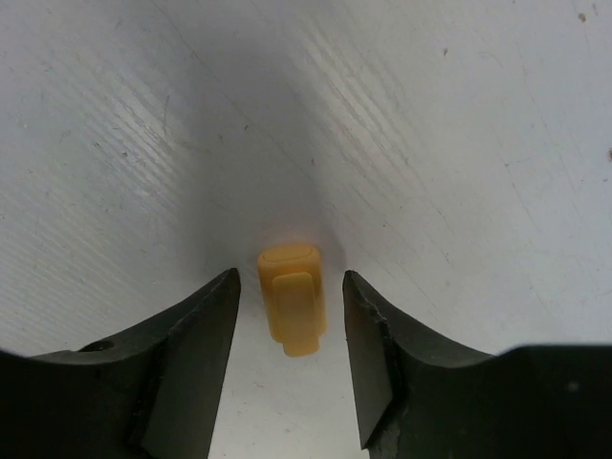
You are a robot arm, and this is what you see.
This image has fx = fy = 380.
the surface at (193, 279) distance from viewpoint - 5.8 inches
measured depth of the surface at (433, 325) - 7.0 inches
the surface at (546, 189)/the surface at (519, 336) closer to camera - the surface at (546, 189)
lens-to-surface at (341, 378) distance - 7.4 inches
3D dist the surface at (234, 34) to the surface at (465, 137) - 3.3 inches
